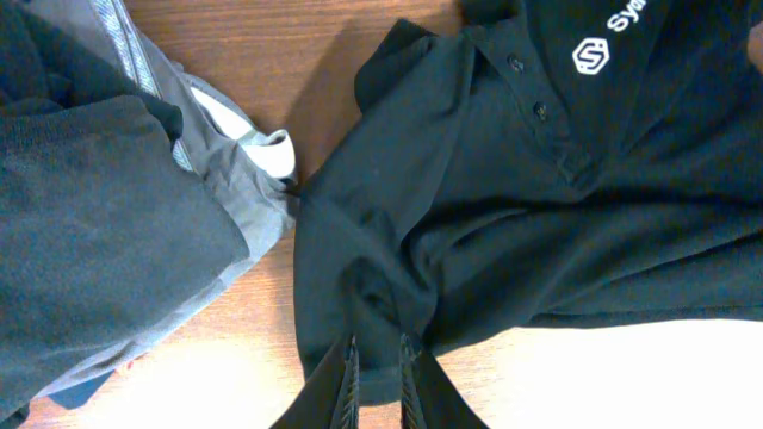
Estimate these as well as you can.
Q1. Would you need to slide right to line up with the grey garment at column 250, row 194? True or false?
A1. false

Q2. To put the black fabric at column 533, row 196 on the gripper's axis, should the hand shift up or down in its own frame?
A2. down

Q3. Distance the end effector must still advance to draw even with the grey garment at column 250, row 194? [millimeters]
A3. 166 mm

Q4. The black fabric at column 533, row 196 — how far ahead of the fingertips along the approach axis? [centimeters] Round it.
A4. 19 cm

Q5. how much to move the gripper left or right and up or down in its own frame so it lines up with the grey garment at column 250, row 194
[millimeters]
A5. 88 mm to the left / 29 mm down

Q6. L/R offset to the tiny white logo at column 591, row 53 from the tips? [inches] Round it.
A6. 6 in to the right

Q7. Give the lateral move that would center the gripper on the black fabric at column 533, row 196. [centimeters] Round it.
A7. 11 cm to the right

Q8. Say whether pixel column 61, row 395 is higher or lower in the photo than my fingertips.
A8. lower

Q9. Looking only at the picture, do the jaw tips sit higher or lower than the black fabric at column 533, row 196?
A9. lower

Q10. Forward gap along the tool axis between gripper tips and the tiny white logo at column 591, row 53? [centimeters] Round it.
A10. 21 cm

